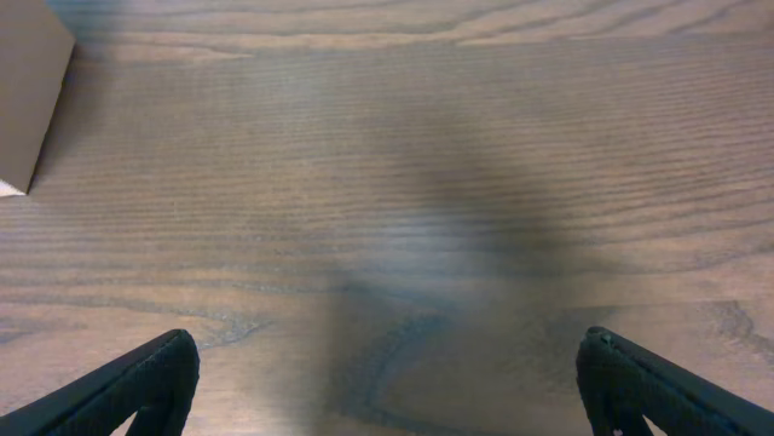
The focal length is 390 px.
[INFO] Euclidean distance to the box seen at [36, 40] from fingertips: 0.297m
